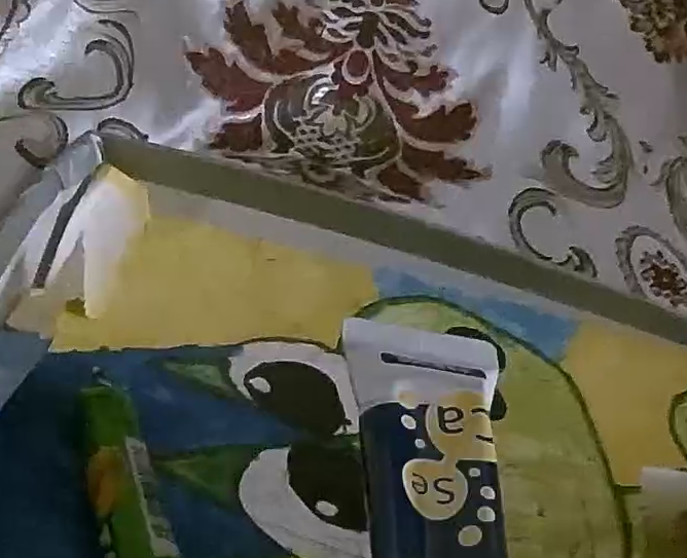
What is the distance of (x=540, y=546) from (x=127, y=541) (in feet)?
0.42

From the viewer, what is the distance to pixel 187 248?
0.27 metres

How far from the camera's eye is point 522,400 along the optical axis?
277 millimetres

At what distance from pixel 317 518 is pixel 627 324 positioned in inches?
6.90

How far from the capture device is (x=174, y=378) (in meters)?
0.23

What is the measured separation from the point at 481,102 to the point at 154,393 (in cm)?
27.9

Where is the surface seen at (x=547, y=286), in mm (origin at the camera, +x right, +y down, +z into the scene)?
(83, 2, 306)

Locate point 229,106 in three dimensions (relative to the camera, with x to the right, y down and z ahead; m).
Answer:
(-0.056, -0.084, 0.360)

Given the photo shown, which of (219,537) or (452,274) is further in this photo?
(452,274)

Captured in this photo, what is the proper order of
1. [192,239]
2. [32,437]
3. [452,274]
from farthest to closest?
1. [452,274]
2. [192,239]
3. [32,437]

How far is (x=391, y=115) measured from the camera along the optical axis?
40.4 centimetres

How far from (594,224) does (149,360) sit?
27.0cm

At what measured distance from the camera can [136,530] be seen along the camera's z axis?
17.1cm

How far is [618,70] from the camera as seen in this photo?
477mm

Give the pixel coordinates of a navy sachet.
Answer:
(434, 506)

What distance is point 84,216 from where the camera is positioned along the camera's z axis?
253mm

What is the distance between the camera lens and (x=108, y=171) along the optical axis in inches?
10.52

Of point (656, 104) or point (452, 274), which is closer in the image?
point (452, 274)
